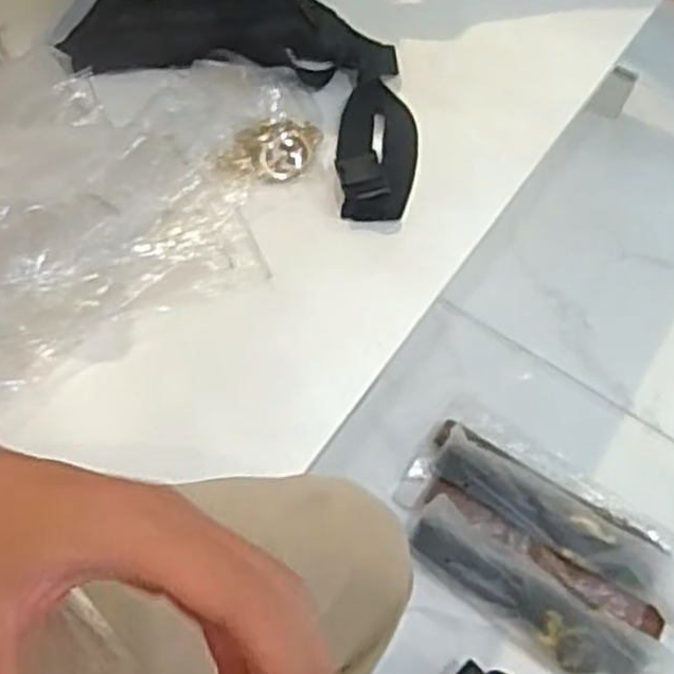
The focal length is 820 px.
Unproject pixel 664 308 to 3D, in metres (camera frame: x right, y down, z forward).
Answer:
(0.440, -0.049, 1.179)

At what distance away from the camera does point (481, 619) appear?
93.3cm

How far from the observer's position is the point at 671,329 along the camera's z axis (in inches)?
45.68

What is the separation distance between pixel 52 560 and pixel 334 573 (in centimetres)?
32.7

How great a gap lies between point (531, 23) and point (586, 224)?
345 millimetres

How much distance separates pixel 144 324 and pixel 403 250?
0.25m

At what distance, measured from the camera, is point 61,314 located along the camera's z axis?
67.9cm

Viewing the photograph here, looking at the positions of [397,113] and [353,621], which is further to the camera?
[397,113]

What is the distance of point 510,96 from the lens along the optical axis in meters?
0.92

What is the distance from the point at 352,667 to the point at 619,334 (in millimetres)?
715

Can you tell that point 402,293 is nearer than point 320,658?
No

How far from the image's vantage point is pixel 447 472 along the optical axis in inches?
38.73

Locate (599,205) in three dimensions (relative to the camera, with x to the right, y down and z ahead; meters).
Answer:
(0.383, -0.206, 1.252)

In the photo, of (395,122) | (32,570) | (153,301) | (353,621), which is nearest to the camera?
(32,570)

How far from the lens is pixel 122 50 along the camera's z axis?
2.800 feet

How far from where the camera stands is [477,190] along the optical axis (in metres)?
0.83

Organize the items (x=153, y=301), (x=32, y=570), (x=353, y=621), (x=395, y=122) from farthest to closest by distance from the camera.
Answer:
(x=395, y=122) → (x=153, y=301) → (x=353, y=621) → (x=32, y=570)

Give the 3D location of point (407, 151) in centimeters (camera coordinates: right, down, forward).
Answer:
(7.1, -19.9, 85.2)

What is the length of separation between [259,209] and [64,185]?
19.0cm

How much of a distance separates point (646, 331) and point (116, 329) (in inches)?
29.57

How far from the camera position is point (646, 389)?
1104mm

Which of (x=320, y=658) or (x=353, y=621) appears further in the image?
(x=353, y=621)

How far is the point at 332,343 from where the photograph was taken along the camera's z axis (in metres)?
0.73
